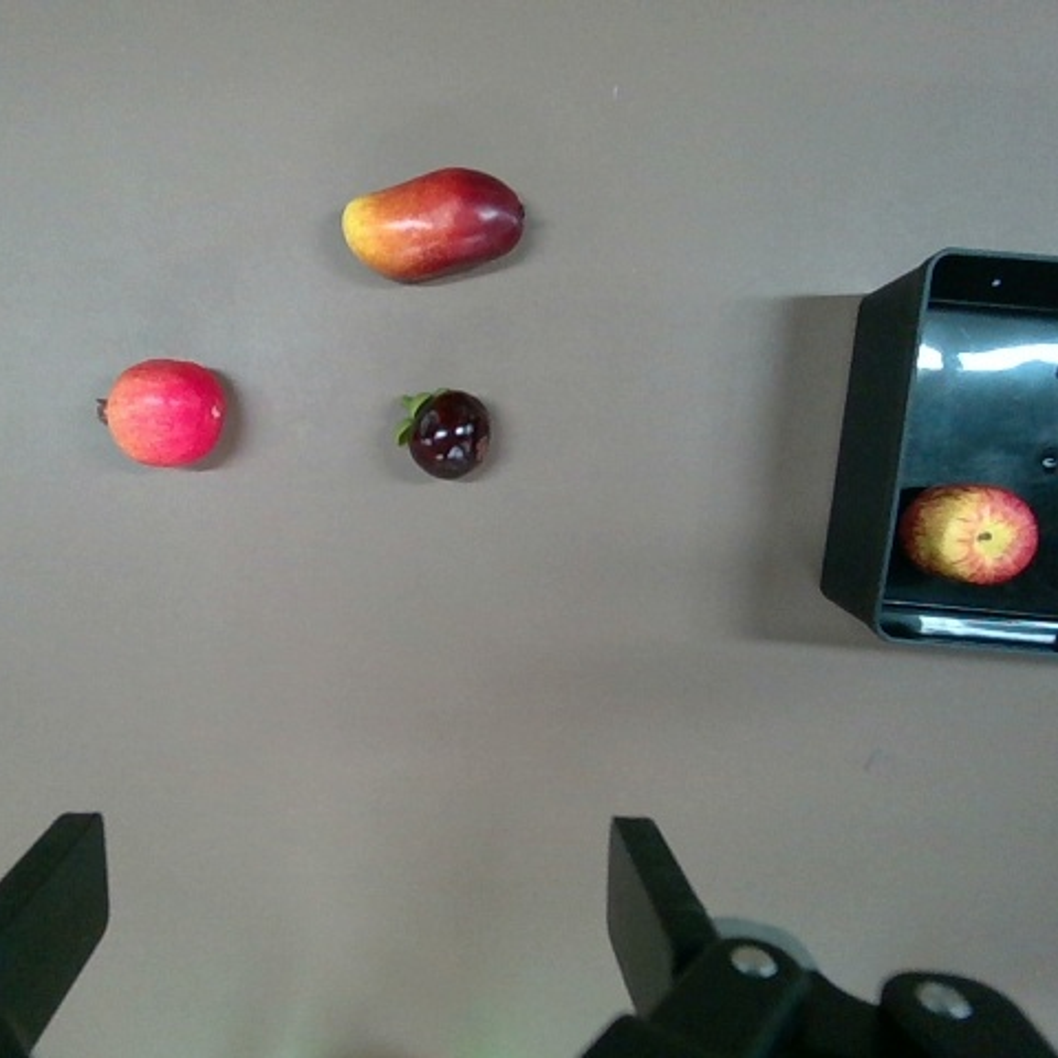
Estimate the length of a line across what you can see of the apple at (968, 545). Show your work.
Real size: about 6.6 cm
Opposite edges: (968, 486), (968, 585)
Apparent size = 585 - 486 = 99 px
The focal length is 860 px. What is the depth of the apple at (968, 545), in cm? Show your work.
Depth = focal length * real size / apparent size = 860 * 6.6 / 99 = 57.3 cm
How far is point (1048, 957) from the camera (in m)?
0.660
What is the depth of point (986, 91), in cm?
58.6
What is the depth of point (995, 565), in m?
0.556
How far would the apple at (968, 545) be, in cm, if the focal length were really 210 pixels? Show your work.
Depth = focal length * real size / apparent size = 210 * 6.6 / 99 = 14.0 cm
